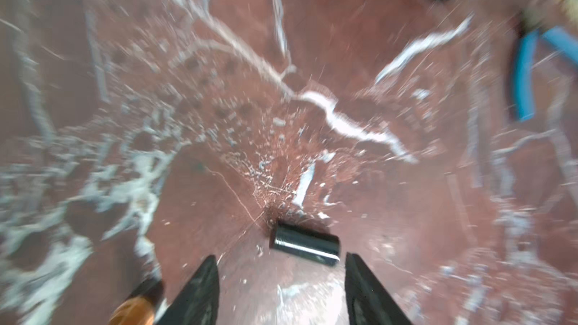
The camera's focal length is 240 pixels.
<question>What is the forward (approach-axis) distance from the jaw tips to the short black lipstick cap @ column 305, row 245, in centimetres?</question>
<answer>5.7 centimetres</answer>
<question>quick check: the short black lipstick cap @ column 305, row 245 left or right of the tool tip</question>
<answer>Right</answer>
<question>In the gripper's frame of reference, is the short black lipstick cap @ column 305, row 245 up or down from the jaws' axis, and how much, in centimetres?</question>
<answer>Down by 6.0 centimetres</answer>
